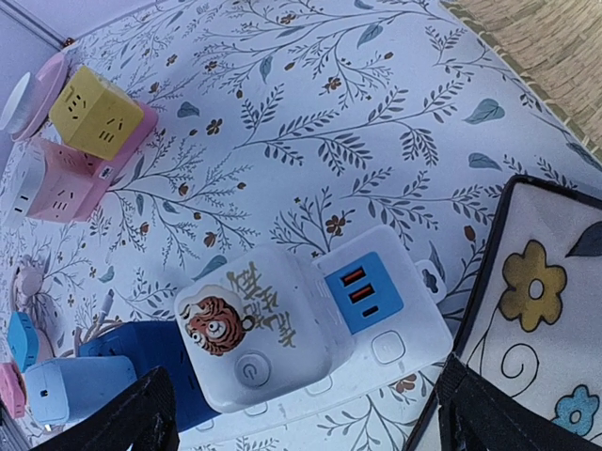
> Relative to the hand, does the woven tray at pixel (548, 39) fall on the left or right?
My answer: right.
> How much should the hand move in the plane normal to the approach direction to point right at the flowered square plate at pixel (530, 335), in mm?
To line the gripper up with the flowered square plate at pixel (530, 335) in its own frame, it should move 125 millimetres to the right and 29 millimetres down.
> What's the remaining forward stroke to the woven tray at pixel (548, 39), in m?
Around 0.149 metres to go.
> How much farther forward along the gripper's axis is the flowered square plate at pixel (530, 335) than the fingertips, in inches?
1.5 inches in the pointing direction.
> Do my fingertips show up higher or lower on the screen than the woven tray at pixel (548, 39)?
In the camera image, the fingertips appear lower than the woven tray at pixel (548, 39).
